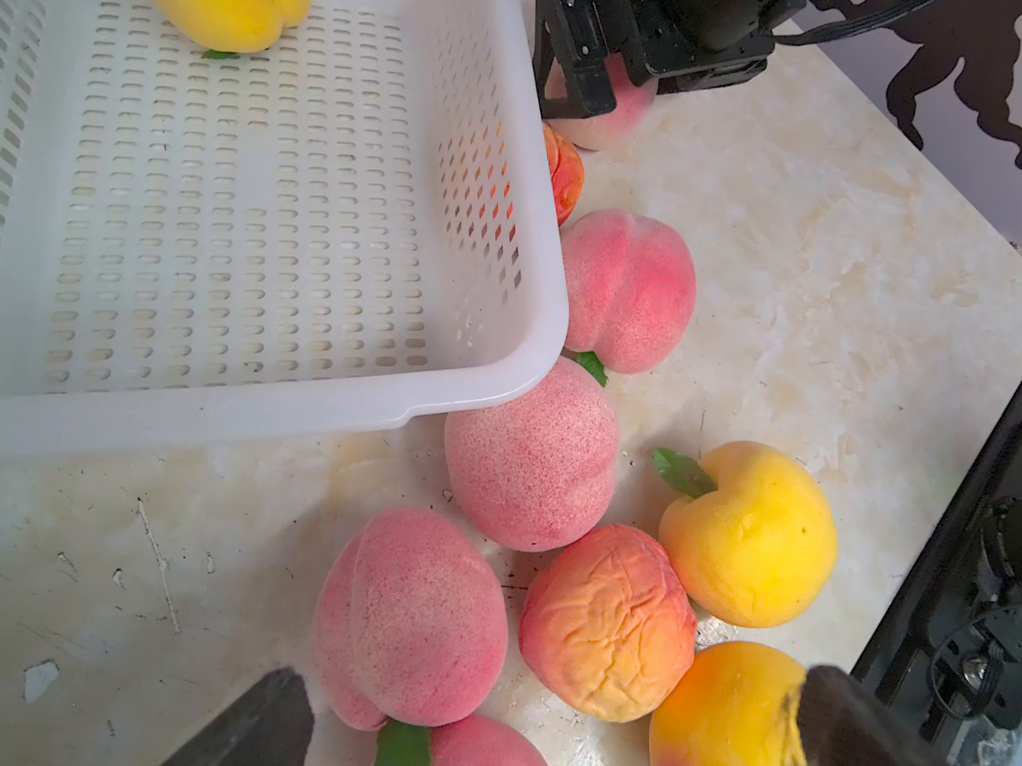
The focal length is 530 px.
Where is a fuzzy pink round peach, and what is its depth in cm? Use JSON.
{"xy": [534, 448], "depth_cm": 20.5}
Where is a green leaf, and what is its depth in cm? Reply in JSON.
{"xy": [402, 763], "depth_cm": 17.2}
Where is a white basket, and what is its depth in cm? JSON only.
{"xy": [113, 240], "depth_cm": 26.0}
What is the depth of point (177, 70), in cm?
30.0
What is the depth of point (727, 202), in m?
0.392
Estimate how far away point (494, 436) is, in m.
0.210
